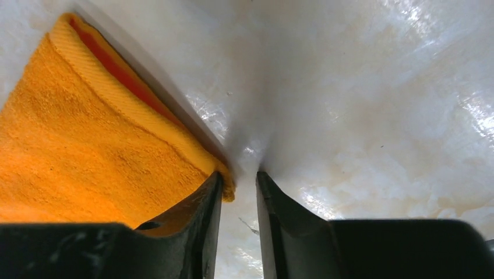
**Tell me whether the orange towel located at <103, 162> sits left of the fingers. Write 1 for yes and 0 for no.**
1

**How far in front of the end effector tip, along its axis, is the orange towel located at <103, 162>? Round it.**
1 centimeter

